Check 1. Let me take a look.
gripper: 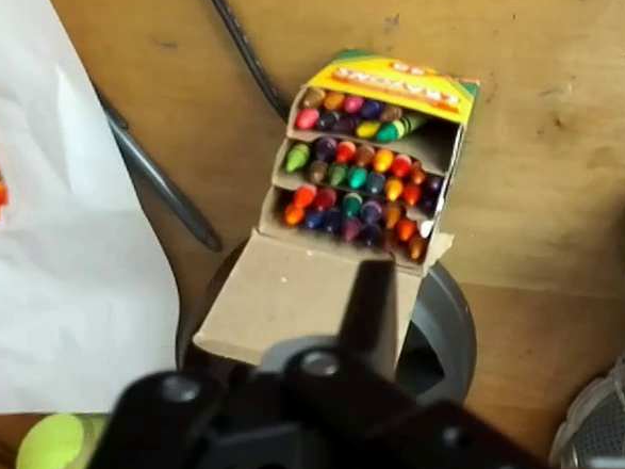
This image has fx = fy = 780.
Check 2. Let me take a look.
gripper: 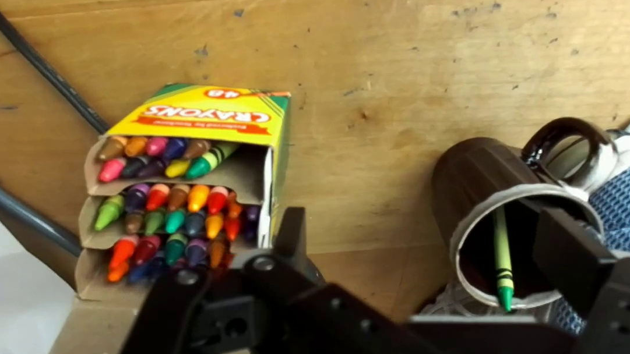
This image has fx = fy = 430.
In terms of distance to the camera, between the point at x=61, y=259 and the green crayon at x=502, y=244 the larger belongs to the point at x=61, y=259.
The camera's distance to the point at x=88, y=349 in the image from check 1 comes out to 526 mm.
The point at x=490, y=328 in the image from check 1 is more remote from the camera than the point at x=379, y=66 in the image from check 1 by 76 mm.
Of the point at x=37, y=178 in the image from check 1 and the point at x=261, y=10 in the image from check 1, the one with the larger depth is the point at x=37, y=178 in the image from check 1.
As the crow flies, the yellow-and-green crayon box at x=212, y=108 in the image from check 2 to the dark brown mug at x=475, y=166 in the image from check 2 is 146 mm.
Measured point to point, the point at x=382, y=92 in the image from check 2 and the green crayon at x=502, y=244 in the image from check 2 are 114 mm apart.
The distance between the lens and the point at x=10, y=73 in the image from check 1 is 463 mm.
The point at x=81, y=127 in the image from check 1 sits 459 mm from the camera.
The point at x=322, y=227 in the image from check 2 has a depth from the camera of 309 mm.
